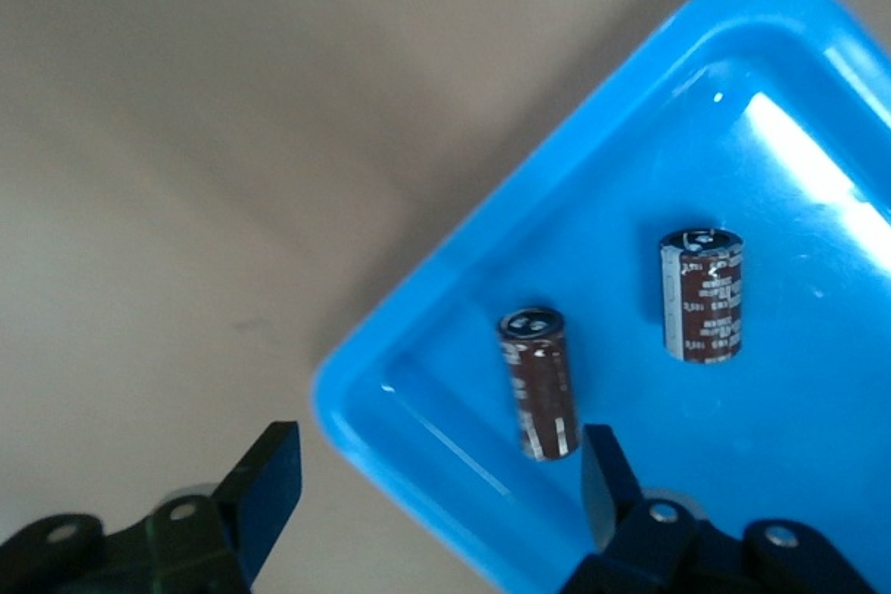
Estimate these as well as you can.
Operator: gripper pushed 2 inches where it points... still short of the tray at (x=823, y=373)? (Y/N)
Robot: Y
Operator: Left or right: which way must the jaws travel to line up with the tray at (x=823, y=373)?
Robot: right
